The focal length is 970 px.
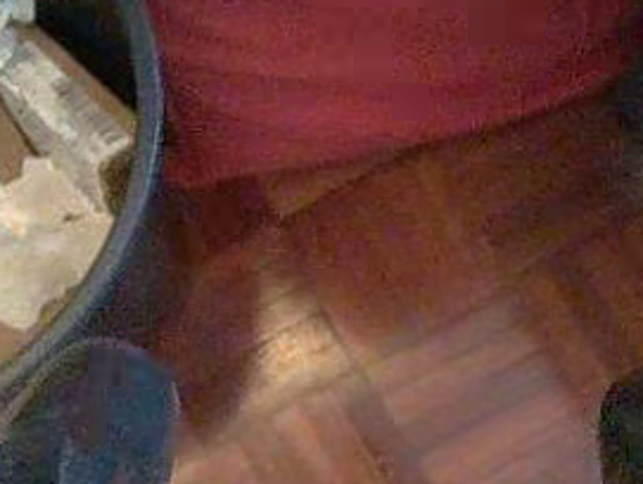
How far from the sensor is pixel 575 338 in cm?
66.5

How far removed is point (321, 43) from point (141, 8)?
13.0cm

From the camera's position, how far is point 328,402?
65.6 cm

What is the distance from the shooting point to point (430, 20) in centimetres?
55.4

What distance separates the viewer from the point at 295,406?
65.5 centimetres

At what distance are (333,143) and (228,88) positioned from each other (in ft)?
0.33

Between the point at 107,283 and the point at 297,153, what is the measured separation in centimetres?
25.6

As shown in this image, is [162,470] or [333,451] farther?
[333,451]

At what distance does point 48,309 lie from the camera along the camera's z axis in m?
0.56

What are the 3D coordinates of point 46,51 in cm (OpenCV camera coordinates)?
(-15.5, -10.6, 55.3)

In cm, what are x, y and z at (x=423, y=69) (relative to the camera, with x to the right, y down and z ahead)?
(6.1, -10.2, 59.2)

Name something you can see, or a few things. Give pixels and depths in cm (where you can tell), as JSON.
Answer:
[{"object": "parquet floor", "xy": [293, 326], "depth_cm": 67.0}, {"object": "black bin", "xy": [138, 86]}]

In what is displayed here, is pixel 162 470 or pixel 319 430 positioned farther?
pixel 319 430

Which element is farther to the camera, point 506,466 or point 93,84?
point 506,466

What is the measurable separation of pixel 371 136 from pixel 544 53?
0.397ft

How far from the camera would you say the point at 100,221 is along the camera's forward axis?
576 mm

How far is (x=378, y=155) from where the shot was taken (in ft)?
2.28

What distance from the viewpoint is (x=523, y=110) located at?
662mm
